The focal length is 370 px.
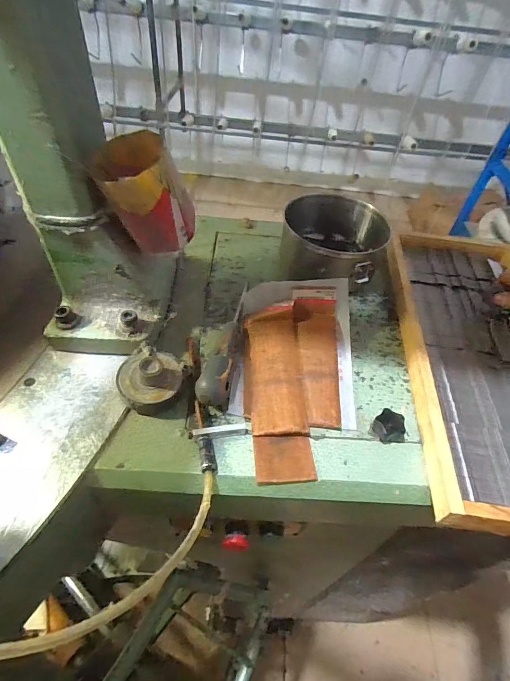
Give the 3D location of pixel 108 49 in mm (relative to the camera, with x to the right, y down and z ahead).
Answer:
(-868, -1720, 2221)

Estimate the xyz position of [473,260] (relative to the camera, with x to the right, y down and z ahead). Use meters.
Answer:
(0.337, -0.124, 0.580)

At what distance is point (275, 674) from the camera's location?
1204 mm

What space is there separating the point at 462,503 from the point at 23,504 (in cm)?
36.6

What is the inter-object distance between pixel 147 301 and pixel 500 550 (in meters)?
0.690

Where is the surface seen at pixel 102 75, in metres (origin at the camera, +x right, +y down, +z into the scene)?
(-0.770, -1.339, 1.896)

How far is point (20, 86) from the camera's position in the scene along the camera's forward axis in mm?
277

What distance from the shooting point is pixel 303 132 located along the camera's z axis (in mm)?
2605

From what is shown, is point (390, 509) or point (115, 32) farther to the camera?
point (115, 32)

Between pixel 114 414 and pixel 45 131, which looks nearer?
pixel 45 131

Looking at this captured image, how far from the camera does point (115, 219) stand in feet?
1.220

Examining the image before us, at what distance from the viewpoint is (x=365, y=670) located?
123.2cm

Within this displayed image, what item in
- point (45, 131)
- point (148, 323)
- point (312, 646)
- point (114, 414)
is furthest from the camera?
point (312, 646)

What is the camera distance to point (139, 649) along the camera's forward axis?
1.447 feet

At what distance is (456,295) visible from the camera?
526 millimetres

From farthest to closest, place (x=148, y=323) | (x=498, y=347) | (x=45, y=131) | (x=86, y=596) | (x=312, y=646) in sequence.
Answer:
1. (x=312, y=646)
2. (x=86, y=596)
3. (x=498, y=347)
4. (x=148, y=323)
5. (x=45, y=131)

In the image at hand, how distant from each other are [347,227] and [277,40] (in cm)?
225.9

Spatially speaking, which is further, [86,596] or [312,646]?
[312,646]

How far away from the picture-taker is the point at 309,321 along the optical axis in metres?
0.452

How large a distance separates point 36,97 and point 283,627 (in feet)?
5.028

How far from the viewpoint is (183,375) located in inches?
15.82

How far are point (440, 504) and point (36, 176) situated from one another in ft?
1.487

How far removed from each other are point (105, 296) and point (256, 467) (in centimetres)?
25.3
